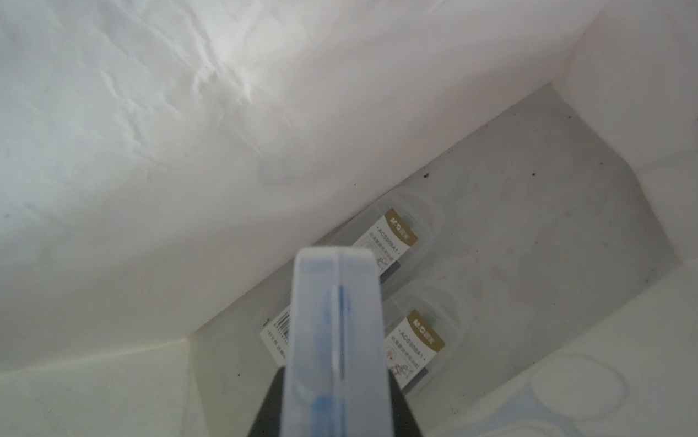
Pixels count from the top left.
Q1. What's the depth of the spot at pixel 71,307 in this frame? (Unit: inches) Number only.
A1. 6.0

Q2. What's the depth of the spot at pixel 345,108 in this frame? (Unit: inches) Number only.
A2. 6.5

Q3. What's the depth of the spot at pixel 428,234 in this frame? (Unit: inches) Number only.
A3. 9.1

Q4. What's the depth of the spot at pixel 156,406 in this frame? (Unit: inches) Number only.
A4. 8.0

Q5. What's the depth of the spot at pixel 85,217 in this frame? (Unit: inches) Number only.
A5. 5.0

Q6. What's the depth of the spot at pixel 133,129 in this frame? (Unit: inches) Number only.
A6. 4.6

